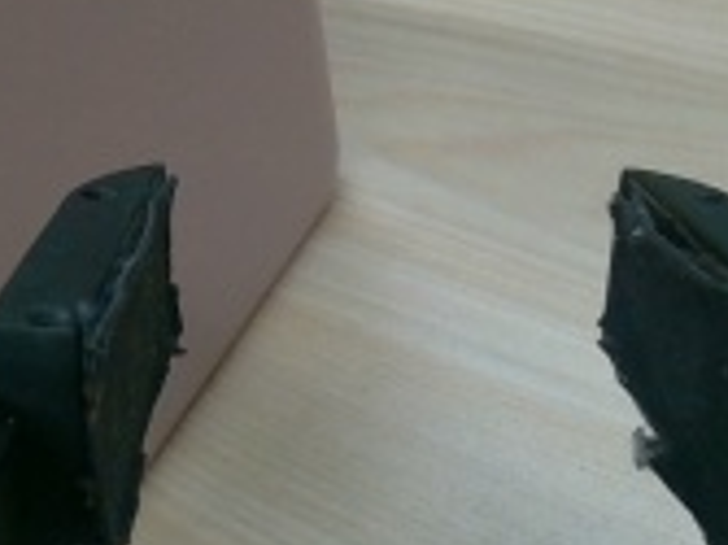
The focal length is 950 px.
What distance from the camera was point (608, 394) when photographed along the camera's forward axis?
198 millimetres

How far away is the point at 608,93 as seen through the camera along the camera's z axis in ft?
0.834

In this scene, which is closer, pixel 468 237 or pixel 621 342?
pixel 621 342

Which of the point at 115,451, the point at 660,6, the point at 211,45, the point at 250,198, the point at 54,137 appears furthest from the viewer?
the point at 660,6

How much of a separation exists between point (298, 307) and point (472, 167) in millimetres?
59

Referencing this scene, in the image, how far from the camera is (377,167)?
245mm

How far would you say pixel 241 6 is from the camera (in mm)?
171

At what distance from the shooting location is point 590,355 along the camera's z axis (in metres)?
0.204

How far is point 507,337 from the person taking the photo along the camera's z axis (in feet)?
0.685

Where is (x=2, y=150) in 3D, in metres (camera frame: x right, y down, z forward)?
(-0.051, -0.017, 0.129)

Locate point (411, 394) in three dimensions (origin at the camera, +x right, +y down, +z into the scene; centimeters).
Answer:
(1.0, 2.5, 20.2)

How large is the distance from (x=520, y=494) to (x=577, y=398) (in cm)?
2.4

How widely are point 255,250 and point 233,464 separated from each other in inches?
1.78

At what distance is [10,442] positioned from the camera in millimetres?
72

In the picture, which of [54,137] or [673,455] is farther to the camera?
[54,137]

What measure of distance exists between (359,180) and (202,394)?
70 millimetres

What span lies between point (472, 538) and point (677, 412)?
3.97 inches

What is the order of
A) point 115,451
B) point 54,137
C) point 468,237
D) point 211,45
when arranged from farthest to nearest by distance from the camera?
point 468,237, point 211,45, point 54,137, point 115,451

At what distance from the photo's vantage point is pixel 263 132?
0.193m

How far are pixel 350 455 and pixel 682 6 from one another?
0.168 meters

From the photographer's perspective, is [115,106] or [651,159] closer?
[115,106]

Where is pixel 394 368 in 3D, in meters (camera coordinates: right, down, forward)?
(0.006, 0.020, 0.207)

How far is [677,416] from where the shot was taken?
0.289 ft
